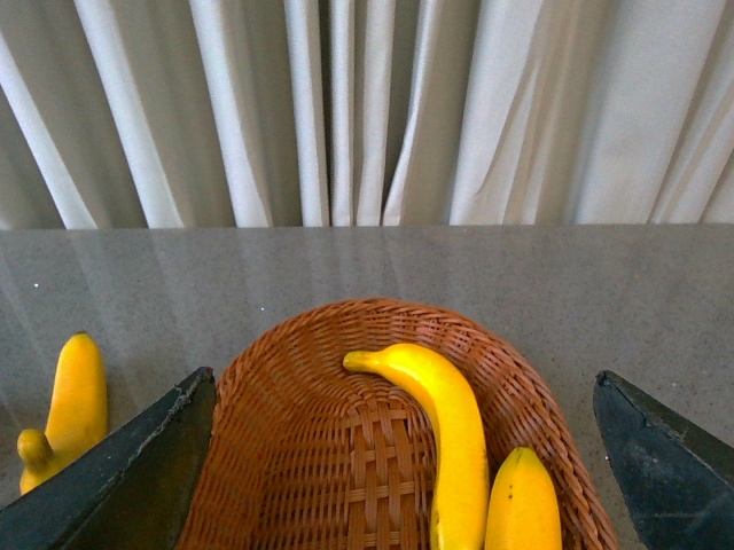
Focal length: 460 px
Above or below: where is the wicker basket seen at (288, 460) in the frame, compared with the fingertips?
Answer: below
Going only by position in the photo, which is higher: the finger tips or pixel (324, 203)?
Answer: pixel (324, 203)
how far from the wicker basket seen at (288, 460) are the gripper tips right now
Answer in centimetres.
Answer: 25.5 cm
